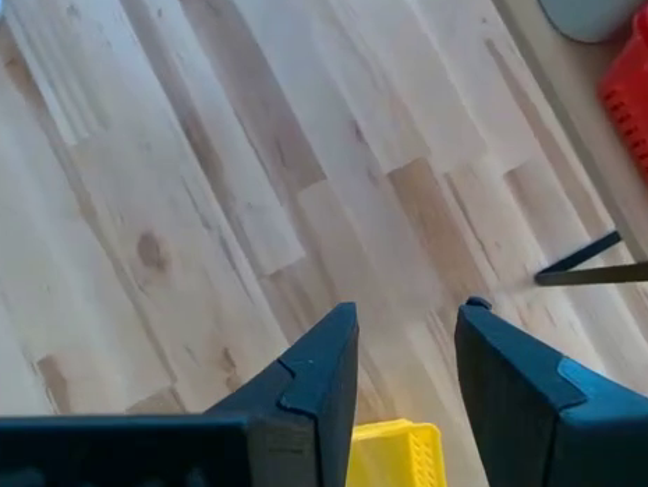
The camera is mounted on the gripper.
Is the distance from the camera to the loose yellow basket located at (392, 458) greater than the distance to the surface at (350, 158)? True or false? false
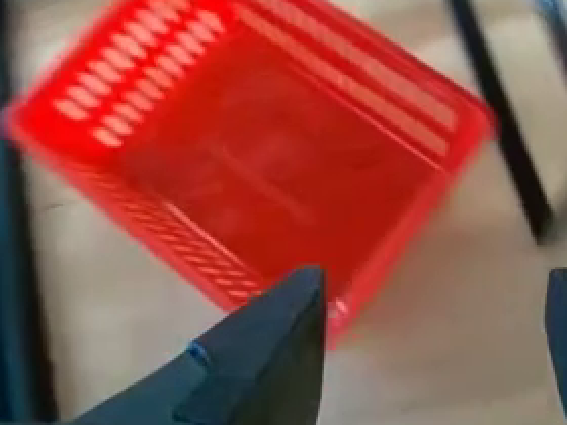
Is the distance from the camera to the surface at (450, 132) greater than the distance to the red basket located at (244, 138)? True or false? false
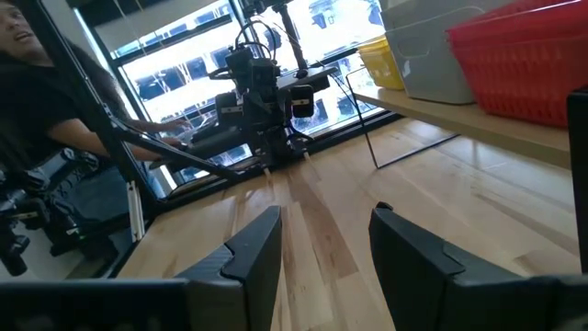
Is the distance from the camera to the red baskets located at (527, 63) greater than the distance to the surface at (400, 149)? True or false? false
